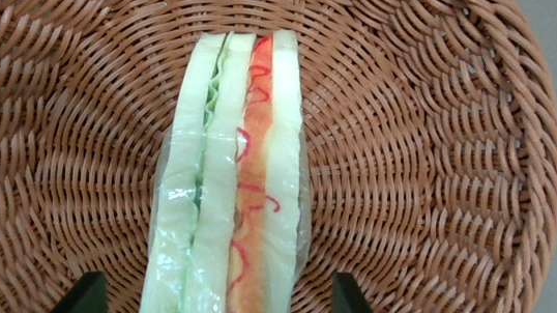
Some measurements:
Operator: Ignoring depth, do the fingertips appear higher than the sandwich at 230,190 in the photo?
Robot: no
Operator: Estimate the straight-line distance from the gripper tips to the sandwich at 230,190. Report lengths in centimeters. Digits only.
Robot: 4.8
